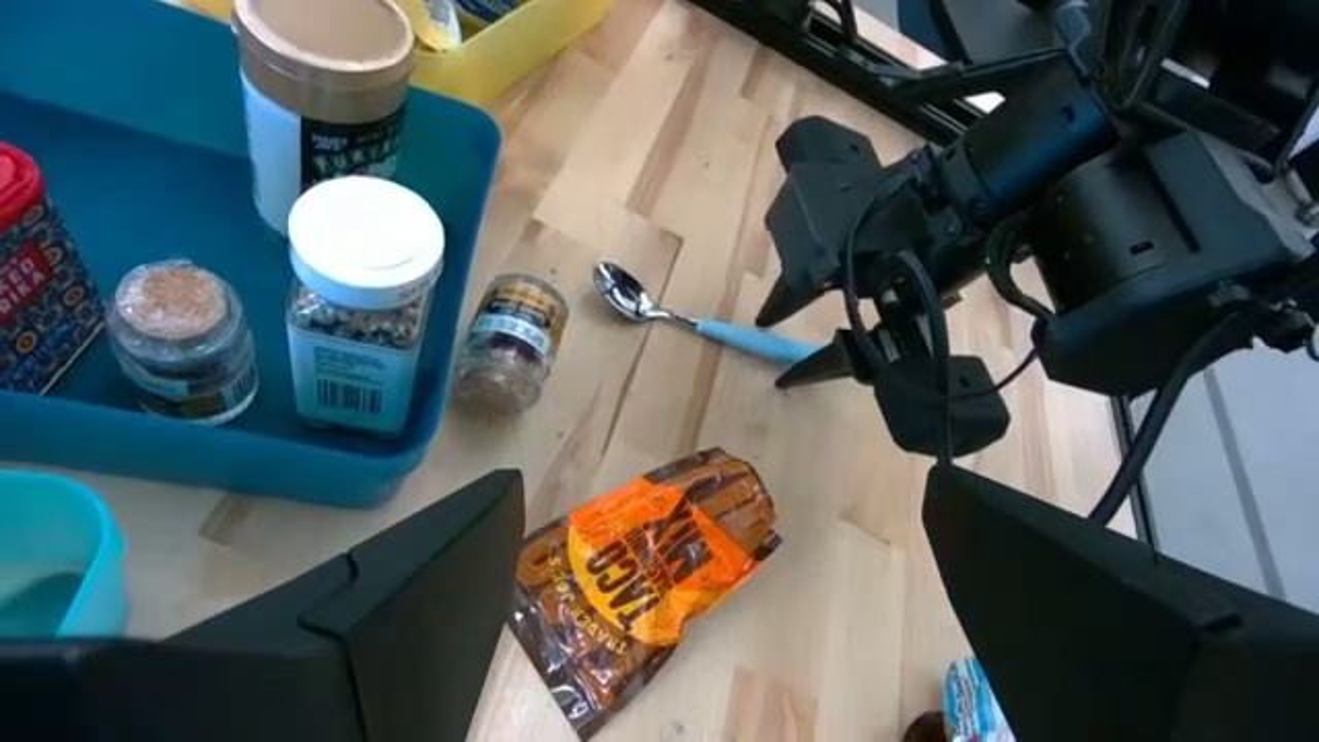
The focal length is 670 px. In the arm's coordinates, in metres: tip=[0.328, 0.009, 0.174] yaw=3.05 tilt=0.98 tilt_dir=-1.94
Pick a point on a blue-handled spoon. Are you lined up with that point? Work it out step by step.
Blue-handled spoon: pixel (621, 287)
Spot straight below the gripper: (506, 674)
Error right in the picture: about 0.035 m
Error up in the picture: about 0.196 m
Picture right, in the arm's axes = (cos(yaw), sin(yaw)) = (cos(3.05), sin(3.05)) = (-0.996, 0.091)
Picture up, in the arm's axes = (-sin(yaw), cos(yaw)) = (-0.091, -0.996)
Move = error right * picture right + error up * picture up = 0.035 * (-0.996, 0.091) + 0.196 * (-0.091, -0.996) = (-0.053, -0.192) m
New position = tip + move = (0.328, 0.009) + (-0.053, -0.192) = (0.275, -0.183) m
Length of the move = sqrt((-0.053)^2 + (-0.192)^2) = 0.199 m
Lined up (within 0.02 m)? 0.199 >= 0.02, so no
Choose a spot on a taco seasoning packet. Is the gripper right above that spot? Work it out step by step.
Taco seasoning packet: pixel (648, 555)
Spot straight below the gripper: (506, 674)
Error right in the picture: about 0.051 m
Error up in the picture: about 0.048 m
Picture right, in the arm's axes = (cos(yaw), sin(yaw)) = (cos(3.05), sin(3.05)) = (-0.996, 0.091)
Picture up, in the arm's axes = (-sin(yaw), cos(yaw)) = (-0.091, -0.996)
Move = error right * picture right + error up * picture up = 0.051 * (-0.996, 0.091) + 0.048 * (-0.091, -0.996) = (-0.055, -0.043) m
New position = tip + move = (0.328, 0.009) + (-0.055, -0.043) = (0.273, -0.034) m
Length of the move = sqrt((-0.055)^2 + (-0.043)^2) = 0.070 m
Lined up (within 0.02 m)? 0.070 >= 0.02, so no
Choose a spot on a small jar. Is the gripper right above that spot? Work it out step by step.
Small jar: pixel (176, 326)
Spot straight below the gripper: (506, 674)
Error right in the picture: about -0.130 m
Error up in the picture: about 0.086 m
Picture right, in the arm's axes = (cos(yaw), sin(yaw)) = (cos(3.05), sin(3.05)) = (-0.996, 0.091)
Picture up, in the arm's axes = (-sin(yaw), cos(yaw)) = (-0.091, -0.996)
Move = error right * picture right + error up * picture up = -0.130 * (-0.996, 0.091) + 0.086 * (-0.091, -0.996) = (0.122, -0.097) m
New position = tip + move = (0.328, 0.009) + (0.122, -0.097) = (0.450, -0.088) m
Length of the move = sqrt(0.122^2 + (-0.097)^2) = 0.156 m
Lined up (within 0.02 m)? 0.156 >= 0.02, so no
